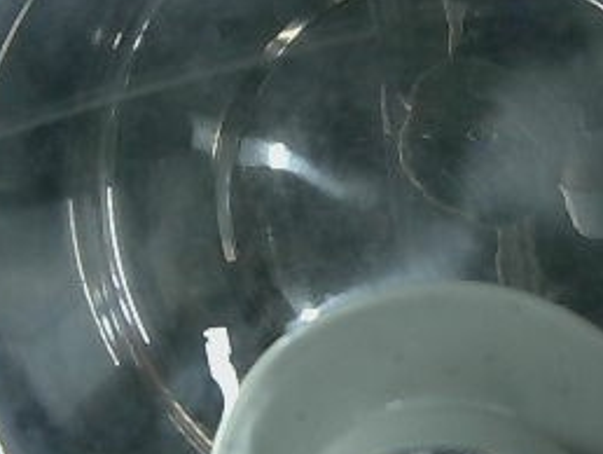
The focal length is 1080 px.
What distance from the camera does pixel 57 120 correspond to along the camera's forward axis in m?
0.236

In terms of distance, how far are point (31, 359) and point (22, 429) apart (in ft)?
0.050

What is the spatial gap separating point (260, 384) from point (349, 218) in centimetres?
13.7

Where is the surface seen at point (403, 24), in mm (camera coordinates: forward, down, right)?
(274, -52, 26)

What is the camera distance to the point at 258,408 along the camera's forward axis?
6.47 inches

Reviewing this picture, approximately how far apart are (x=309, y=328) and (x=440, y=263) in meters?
0.138

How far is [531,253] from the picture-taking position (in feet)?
0.952

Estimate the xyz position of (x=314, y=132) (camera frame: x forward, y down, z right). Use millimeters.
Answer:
(289, -25, 3)

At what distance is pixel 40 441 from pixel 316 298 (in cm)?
6.9

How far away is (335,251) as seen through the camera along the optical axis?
0.989 feet

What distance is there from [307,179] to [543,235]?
0.215 ft

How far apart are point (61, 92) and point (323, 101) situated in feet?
0.253

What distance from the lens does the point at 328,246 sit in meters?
0.301

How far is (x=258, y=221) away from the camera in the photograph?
298mm

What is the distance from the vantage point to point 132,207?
10.87 inches

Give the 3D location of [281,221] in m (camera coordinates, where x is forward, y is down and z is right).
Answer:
(0.299, -0.002, -0.005)

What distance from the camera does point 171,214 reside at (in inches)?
11.28

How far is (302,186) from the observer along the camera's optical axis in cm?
29.6
